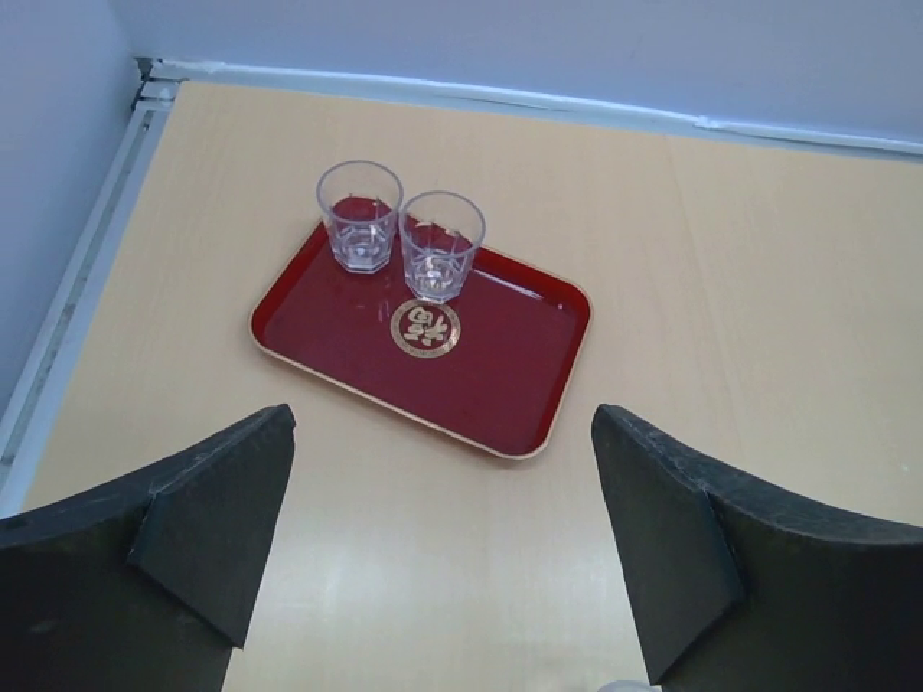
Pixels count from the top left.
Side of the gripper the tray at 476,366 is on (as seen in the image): right
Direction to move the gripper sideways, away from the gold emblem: right.
